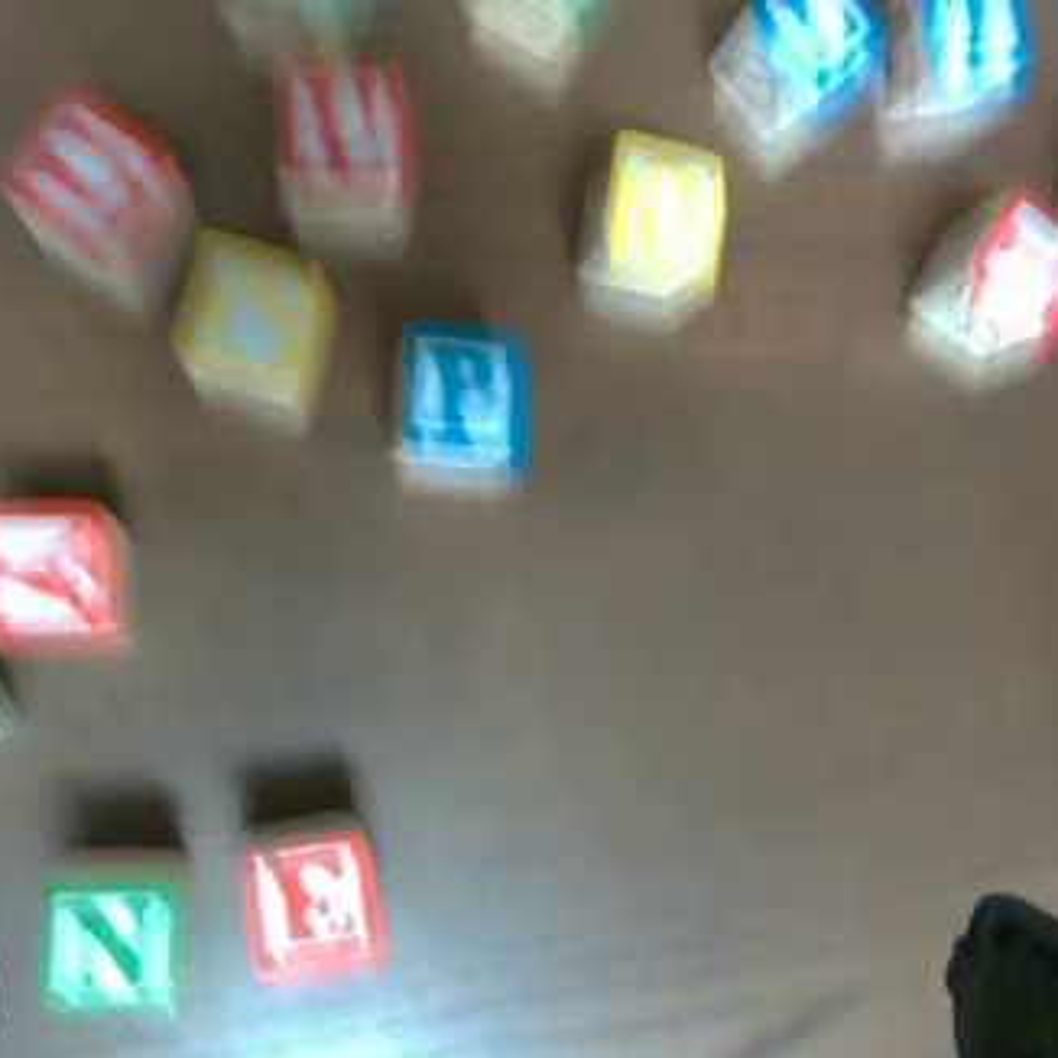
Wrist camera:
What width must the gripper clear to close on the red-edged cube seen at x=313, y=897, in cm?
3.0 cm
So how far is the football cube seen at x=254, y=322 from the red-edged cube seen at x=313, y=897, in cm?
13.5 cm
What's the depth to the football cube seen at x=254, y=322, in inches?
9.7 in
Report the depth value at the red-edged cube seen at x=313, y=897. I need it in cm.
24.6 cm
